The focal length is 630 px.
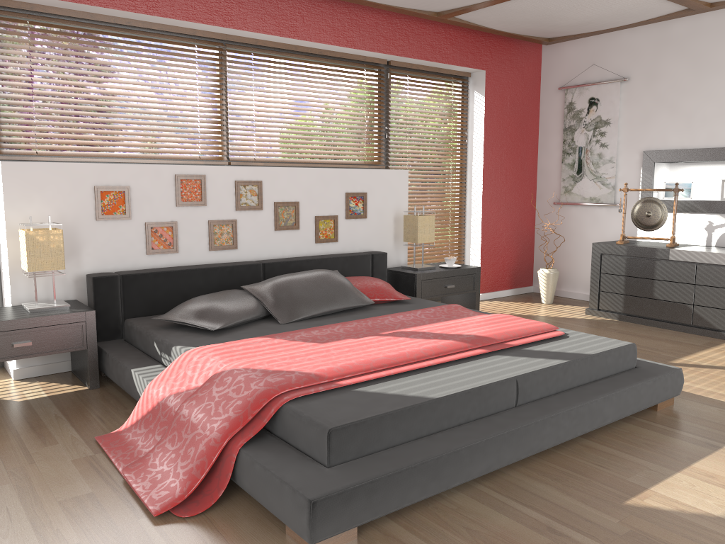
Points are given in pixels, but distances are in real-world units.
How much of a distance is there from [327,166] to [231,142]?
2.68ft

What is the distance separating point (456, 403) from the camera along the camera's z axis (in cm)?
233

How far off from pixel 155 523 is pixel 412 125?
4.22 meters

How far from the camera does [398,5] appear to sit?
454 cm

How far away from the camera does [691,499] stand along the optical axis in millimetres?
2178

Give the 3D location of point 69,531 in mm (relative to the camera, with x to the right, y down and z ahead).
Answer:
(-917, 813, 1967)

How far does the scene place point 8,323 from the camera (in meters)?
3.06

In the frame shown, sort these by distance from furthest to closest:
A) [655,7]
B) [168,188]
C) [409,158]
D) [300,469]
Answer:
[409,158] > [655,7] > [168,188] > [300,469]

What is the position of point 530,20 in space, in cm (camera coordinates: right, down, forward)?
(129, -193, 482)

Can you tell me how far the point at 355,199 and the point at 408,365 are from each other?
2380mm

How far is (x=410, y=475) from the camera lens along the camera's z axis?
2.01 meters

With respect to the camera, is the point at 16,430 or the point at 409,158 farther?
the point at 409,158

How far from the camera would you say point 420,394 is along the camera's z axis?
7.61ft

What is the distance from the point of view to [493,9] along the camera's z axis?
4.64 m

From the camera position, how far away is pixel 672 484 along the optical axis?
2286mm

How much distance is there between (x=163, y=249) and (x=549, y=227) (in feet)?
12.6

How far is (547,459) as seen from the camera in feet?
8.17

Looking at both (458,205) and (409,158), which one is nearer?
(409,158)

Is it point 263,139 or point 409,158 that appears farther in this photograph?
point 409,158

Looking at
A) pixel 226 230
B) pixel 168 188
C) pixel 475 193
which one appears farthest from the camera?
pixel 475 193

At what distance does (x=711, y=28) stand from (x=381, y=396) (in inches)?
172

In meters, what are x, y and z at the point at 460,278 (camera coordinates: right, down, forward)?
(0.78, 0.05, 4.97)

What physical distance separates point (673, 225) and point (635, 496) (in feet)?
10.9
